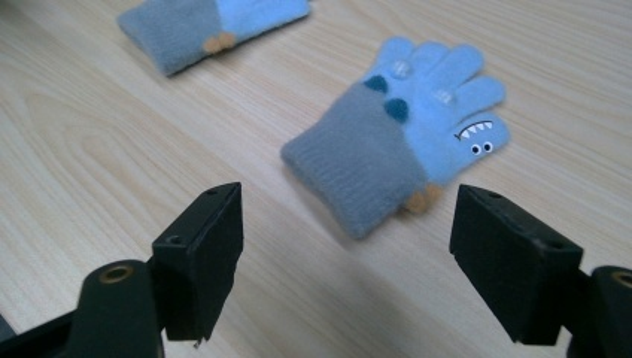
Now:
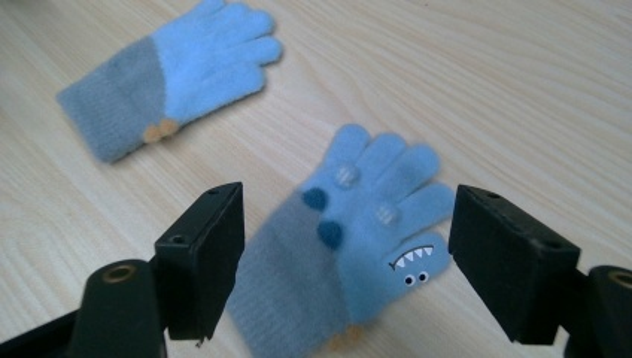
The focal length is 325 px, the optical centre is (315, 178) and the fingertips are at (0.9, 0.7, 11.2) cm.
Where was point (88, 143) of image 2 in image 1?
[151, 52]
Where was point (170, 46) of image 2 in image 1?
out of view
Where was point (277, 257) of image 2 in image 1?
[349, 130]
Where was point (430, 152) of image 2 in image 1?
[473, 52]
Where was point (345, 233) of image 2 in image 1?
[409, 110]
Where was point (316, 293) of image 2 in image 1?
[391, 158]
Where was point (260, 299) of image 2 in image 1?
[339, 160]
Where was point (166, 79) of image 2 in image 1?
[218, 5]
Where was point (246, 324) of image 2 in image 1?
[331, 178]
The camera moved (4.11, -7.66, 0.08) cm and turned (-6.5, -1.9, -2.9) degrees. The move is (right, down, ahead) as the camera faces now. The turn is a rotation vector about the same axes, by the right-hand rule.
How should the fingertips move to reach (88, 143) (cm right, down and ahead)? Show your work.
Same point in image 1: (151, 52)
Lens distortion: small
Without the rotation = (151, 52) rotated by (6.5, 1.9, 2.9) degrees = (164, 2)
Disparity in y = 2 − 143 = -141 px
Pixels from centre = 2 − 178 = -176 px
Depth = (focal length × move down − pixels from centre × move ahead) / disparity = (325 × (-7.66) − (-176) × 0.08) / (-141) = (-2489.5 − (-14.08)) / (-141) = -2475.42 / (-141) = 17.6 cm
Right of the camera = (x − centre x) × depth / focal length = (88 − 315) × 17.6 / 325 = -12.3 cm
Down from the camera = (y − centre y) × depth / focal length = (143 − 178) × 17.6 / 325 = -1.9 cm
From the fingertips = (right, down, depth) − fingertips = (-12.3, -1.9, 17.6) − (0.9, 0.7, 11.2) = (-13.2, -2.6, 6.4) cm
Between the fingers? no
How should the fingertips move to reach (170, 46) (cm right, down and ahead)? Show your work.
Same point in image 1: out of view, so can't triangulate
Estimated depth ≈ 20.2 cm
Right of the camera = (x − centre x) × depth / focal length = (170 − 315) × 20.2 / 325 = -9.0 cm
Down from the camera = (y − centre y) × depth / focal length = (46 − 178) × 20.2 / 325 = -8.2 cm
From the fingertips = (right, down, depth) − fingertips = (-9.0, -8.2, 20.2) − (0.9, 0.7, 11.2) = (-9.9, -8.9, 9.0) cm
Between the fingers? no
